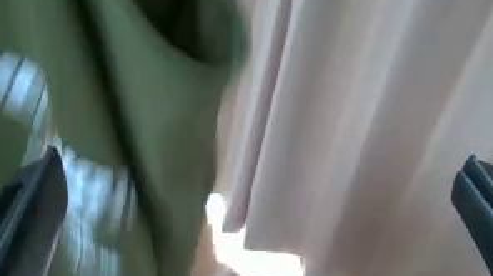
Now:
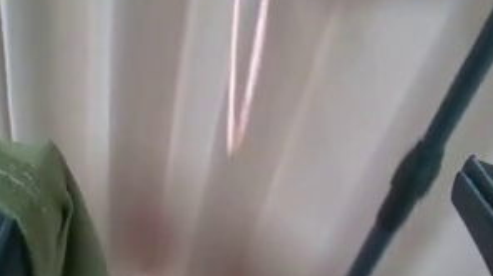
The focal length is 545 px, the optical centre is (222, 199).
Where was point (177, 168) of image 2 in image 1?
[420, 192]
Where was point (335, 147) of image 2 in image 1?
out of view
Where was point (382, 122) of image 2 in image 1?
out of view
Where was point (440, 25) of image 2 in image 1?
out of view
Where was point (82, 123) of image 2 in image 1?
[335, 129]
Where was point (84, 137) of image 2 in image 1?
[333, 142]
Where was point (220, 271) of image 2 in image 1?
out of view
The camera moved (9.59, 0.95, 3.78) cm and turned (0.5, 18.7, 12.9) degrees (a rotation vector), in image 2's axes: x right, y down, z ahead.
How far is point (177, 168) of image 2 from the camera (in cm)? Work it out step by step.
In image 1: (420, 192)
Lens distortion: small
With the camera's turn undone = (420, 192) rotated by (-0.5, -18.7, -12.9) degrees = (230, 175)
Disparity in x = 230 − 177 = 53 px
Pixels from centre = 230 − 222 = 8 px
Depth = (focal length × move right − pixels from centre × move ahead) ÷ disparity = (545 × 9.59 − 8 × 3.78) ÷ 53 = (5226.55 − 30.24) ÷ 53 = 5196.31 ÷ 53 = 98.0 cm
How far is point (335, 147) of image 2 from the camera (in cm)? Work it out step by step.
In image 1: out of view, so can't triangulate
Depth ≈ 85.3 cm
